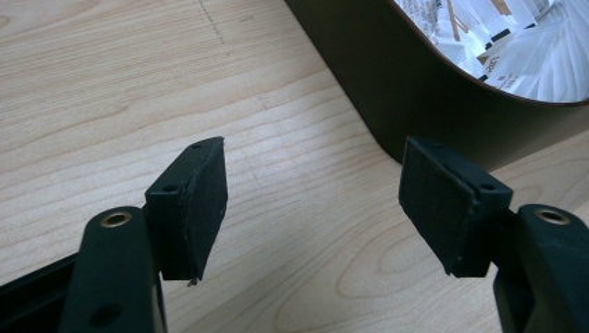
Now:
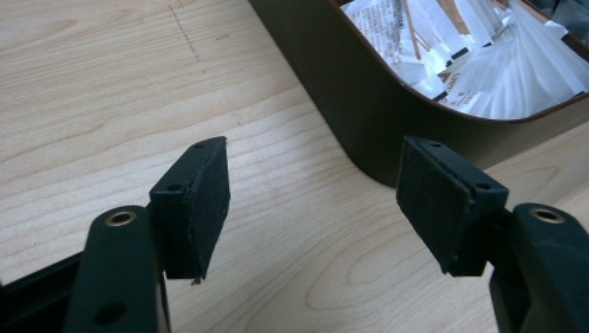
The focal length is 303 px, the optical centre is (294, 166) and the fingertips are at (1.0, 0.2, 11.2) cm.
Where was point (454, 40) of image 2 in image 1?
[495, 22]
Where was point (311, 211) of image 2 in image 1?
[342, 197]
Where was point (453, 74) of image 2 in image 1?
[492, 57]
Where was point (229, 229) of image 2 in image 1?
[257, 214]
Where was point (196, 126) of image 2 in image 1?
[222, 110]
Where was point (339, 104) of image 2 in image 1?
[371, 88]
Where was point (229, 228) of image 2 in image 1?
[257, 213]
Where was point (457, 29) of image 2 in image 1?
[498, 10]
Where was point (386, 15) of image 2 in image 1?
out of view
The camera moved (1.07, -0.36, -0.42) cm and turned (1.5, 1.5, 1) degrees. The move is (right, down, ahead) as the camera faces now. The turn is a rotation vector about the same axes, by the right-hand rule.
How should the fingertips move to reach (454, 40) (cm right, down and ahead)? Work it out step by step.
Same point in image 1: (495, 22)
Lens distortion: small
With the camera's turn undone = (495, 22) rotated by (-1.5, -1.5, -1) degrees = (479, 31)
Parallax in x = 479 - 454 = 25 px
Pixels from centre = 479 - 294 = 185 px
Depth = (focal length · move right - pixels from centre · move ahead) / parallax = (303 · 1.07 - 185 · (-0.42)) / 25 = (324.21 - (-77.7)) / 25 = 401.91 / 25 = 16.1 cm
Right of the camera = (x - centre x) · depth / focal length = (454 - 294) · 16.1 / 303 = 8.5 cm
Down from the camera = (y - centre y) · depth / focal length = (40 - 166) · 16.1 / 303 = -6.7 cm
From the fingertips = (right, down, depth) - fingertips = (8.5, -6.7, 16.1) - (1.0, 0.2, 11.2) = (7.5, -6.9, 4.9) cm
Is that point where the fingertips would close? no
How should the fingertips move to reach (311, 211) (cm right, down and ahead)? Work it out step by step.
Same point in image 1: (342, 197)
Lens distortion: small
With the camera's turn undone = (342, 197) rotated by (-1.5, -1.5, -1) degrees = (335, 204)
Parallax in x = 335 - 311 = 24 px
Pixels from centre = 335 - 294 = 41 px
Depth = (focal length · move right - pixels from centre · move ahead) / parallax = (303 · 1.07 - 41 · (-0.42)) / 24 = (324.21 - (-17.22)) / 24 = 341.43 / 24 = 14.2 cm
Right of the camera = (x - centre x) · depth / focal length = (311 - 294) · 14.2 / 303 = 0.8 cm
Down from the camera = (y - centre y) · depth / focal length = (211 - 166) · 14.2 / 303 = 2.1 cm
From the fingertips = (right, down, depth) - fingertips = (0.8, 2.1, 14.2) - (1.0, 0.2, 11.2) = (-0.2, 1.9, 3.0) cm
Is that point where the fingertips would close? no
